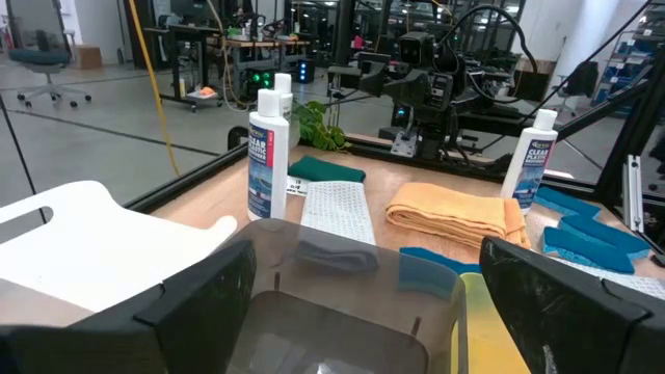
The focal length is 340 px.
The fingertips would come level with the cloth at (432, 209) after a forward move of 36.4 centimeters.
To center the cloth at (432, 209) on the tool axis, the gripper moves 13.3 centimeters to the right and 14.1 centimeters down.
